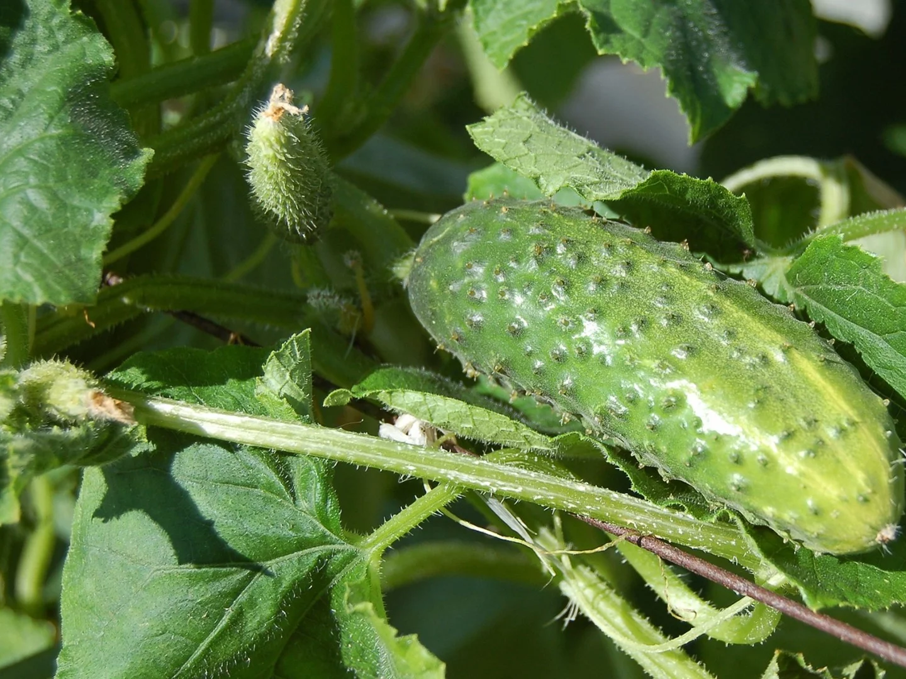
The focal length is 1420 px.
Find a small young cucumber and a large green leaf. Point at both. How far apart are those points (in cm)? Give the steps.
Small young cucumber: at (665, 366), depth ≈ 24.5 cm
Large green leaf: at (219, 542), depth ≈ 25.8 cm
Gap in the image plane ≈ 8.6 cm
Depth gap = 25.8 − 24.5 = 1.3 cm
Straight-line distance = √(gap in the image plane² + depth gap²) = √(8.6² + 1.3²) = 8.7 cm
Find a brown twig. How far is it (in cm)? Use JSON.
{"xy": [781, 603], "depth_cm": 25.3}
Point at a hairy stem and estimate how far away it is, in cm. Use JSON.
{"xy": [443, 469], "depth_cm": 25.4}
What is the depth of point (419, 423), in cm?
27.2
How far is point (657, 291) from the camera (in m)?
0.254
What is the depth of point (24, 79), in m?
0.253
